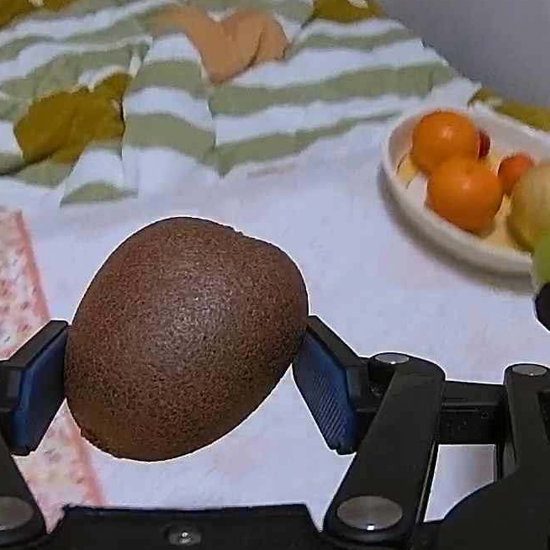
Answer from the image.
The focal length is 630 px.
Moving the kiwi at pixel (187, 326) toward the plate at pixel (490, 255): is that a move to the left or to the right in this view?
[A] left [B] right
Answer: B
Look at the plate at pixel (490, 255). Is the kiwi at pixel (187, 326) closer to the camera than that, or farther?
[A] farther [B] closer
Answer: B
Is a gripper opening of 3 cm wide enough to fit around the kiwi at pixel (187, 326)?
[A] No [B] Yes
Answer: A
